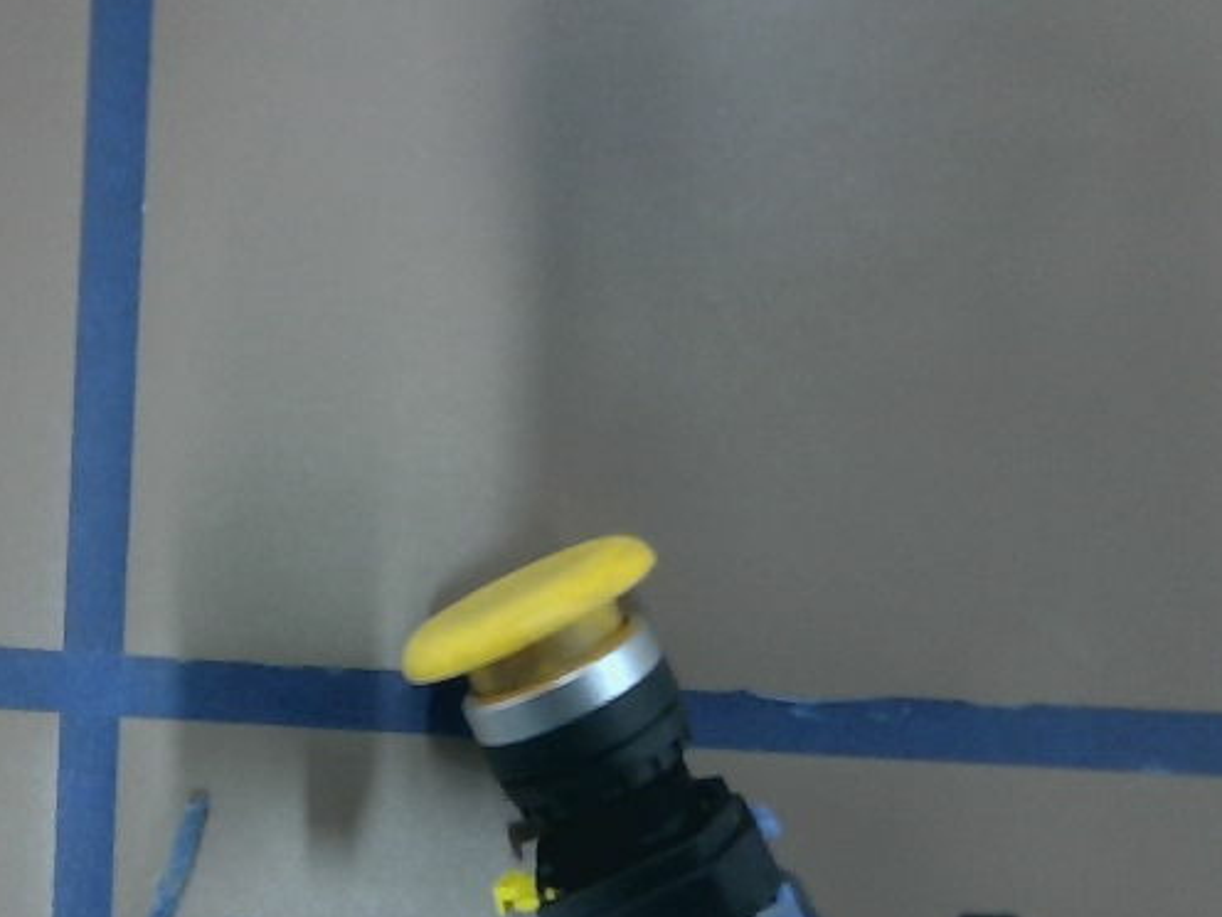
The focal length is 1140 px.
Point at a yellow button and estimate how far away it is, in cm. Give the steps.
Position in the image: (580, 580)
Edge pixels: (404, 667), (649, 545)
Apparent span = sqrt((649 - 404)**2 + (667 - 545)**2) = 274 px
True span ~ 3.8 cm
Distance from the camera = focal length * true span / apparent span = 1140 * 3.8 / 274 = 15.8 cm
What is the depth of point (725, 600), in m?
0.182
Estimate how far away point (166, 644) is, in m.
0.185
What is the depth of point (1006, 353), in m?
0.180
